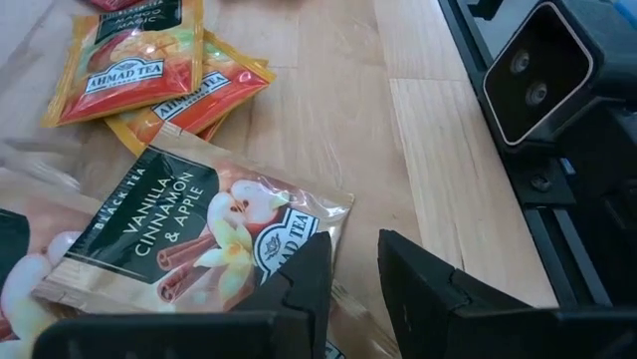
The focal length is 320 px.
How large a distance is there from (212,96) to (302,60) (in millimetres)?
46

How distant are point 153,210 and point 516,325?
9.2 cm

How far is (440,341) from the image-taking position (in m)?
0.06

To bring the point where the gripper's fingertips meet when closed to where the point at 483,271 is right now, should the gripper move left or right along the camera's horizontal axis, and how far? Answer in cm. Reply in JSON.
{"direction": "right", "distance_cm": 4.2}

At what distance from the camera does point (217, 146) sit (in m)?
0.12

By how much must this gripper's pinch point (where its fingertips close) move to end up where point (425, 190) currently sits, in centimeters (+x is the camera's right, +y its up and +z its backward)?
(2.7, 1.6, -0.7)

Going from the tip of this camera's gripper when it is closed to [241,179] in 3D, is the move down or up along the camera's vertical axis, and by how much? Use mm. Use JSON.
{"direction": "up", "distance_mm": 20}

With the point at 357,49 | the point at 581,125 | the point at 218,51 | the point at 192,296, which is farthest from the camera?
the point at 357,49

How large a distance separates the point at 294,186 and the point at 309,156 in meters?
0.02

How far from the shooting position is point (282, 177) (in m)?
0.11

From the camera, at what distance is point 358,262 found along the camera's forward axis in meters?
0.10

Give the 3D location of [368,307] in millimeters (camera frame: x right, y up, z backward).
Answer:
(14, -37, -95)

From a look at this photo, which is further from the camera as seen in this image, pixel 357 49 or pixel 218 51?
pixel 357 49

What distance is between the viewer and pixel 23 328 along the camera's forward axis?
0.266 ft

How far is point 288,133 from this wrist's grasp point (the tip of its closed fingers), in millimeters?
47

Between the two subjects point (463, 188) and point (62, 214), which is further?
point (463, 188)

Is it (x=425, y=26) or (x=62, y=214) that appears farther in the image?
(x=425, y=26)

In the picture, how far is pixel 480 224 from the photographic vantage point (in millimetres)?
111

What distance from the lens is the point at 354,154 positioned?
12.1cm

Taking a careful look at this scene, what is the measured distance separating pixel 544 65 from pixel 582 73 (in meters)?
0.01

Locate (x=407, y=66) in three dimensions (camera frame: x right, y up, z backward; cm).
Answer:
(4.0, 5.4, -14.8)

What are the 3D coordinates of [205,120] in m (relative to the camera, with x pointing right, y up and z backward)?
(-0.041, 0.022, -0.115)

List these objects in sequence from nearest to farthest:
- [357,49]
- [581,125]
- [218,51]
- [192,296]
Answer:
[192,296]
[581,125]
[218,51]
[357,49]

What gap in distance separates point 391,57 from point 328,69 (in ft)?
0.10

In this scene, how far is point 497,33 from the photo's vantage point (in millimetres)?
167

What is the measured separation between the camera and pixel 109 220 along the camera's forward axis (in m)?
0.09

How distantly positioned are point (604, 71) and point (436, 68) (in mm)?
65
